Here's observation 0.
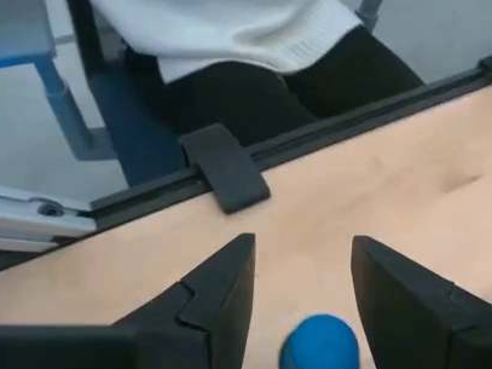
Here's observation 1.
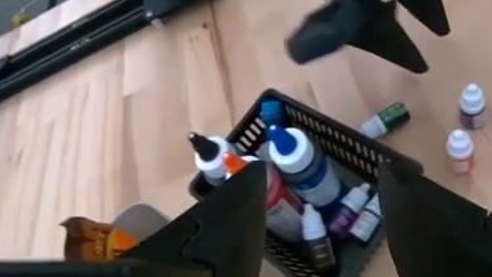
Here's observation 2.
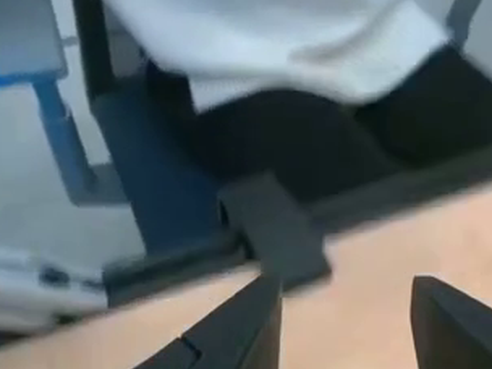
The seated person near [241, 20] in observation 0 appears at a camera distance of 22.2 inches.
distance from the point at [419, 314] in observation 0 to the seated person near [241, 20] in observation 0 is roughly 22.2 inches
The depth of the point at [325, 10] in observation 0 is 24.6 inches.
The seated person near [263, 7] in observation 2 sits 22.6 inches from the camera.
